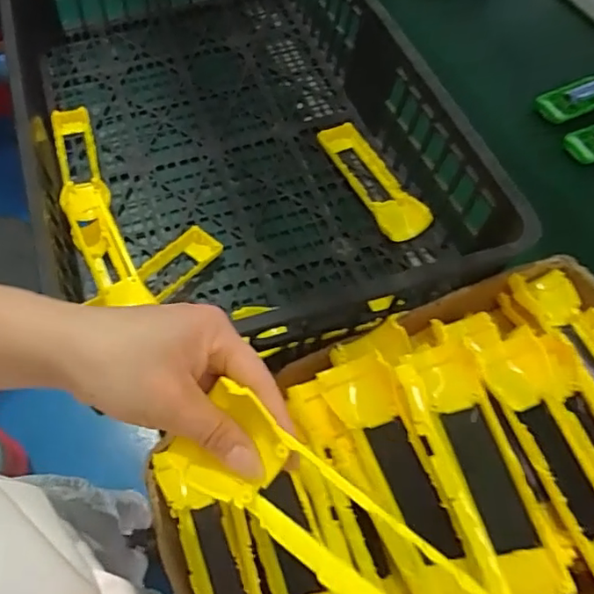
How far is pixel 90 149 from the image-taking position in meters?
0.632

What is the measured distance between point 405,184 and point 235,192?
0.638 feet

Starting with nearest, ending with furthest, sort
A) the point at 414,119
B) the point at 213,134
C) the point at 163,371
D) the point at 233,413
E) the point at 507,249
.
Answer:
the point at 163,371, the point at 233,413, the point at 507,249, the point at 414,119, the point at 213,134

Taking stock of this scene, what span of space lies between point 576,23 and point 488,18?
12.0 cm

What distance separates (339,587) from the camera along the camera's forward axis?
273 mm

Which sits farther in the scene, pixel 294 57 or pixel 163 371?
pixel 294 57

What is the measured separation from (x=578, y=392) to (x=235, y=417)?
323mm

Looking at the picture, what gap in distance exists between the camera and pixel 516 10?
35.81 inches

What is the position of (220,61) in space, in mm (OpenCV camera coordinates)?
(-111, -334, 751)

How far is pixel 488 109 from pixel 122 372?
2.371 feet

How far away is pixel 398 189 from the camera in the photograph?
0.649 m

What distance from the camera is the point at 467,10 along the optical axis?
916 mm

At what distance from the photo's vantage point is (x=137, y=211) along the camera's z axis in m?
0.620

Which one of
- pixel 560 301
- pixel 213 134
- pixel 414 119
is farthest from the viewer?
pixel 213 134

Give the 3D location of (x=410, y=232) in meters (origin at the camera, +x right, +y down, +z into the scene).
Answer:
(0.115, -0.073, 0.625)

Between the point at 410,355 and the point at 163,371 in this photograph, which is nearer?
the point at 163,371

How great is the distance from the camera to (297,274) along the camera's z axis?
60.5 centimetres

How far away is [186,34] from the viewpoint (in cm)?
75.7

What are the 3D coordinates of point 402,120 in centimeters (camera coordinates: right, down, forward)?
(10.9, -19.6, 62.7)

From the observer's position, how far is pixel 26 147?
1.598 feet

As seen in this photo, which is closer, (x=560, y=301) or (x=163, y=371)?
(x=163, y=371)

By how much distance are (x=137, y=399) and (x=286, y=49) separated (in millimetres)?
662

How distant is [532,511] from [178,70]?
2.078 feet
